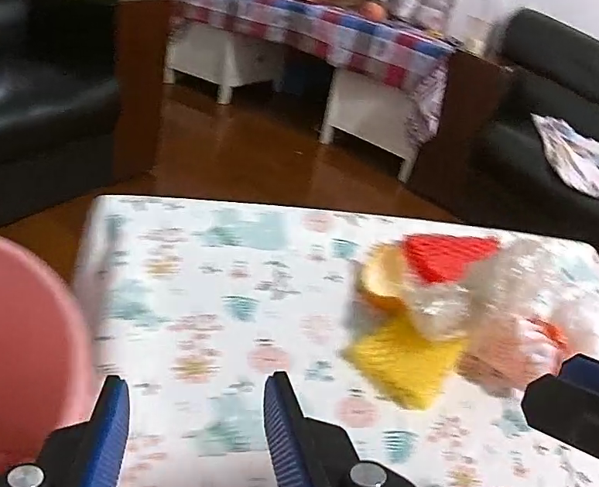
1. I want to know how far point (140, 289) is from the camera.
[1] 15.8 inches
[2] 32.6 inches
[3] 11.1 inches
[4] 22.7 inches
[3]
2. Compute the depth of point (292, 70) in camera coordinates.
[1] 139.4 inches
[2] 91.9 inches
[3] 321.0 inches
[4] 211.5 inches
[2]
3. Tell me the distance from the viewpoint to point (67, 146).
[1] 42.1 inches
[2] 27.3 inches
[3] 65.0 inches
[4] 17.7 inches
[1]
